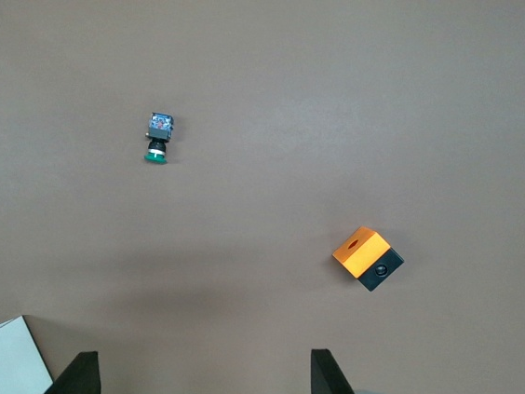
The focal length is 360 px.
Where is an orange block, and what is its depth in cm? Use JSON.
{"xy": [364, 246], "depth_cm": 55.2}
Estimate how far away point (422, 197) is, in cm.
60.9
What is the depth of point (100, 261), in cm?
65.9
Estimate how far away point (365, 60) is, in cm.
58.6
